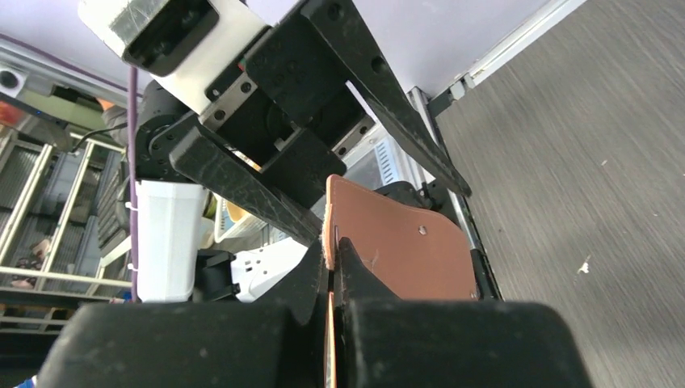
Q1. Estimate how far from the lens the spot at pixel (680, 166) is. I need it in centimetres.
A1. 34.1cm

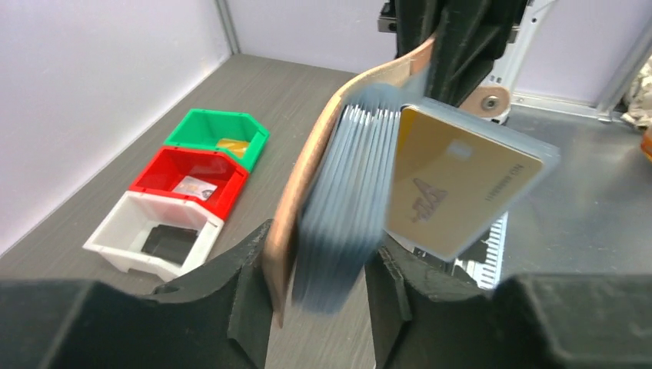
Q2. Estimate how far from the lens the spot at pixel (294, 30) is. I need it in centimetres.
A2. 94.2cm

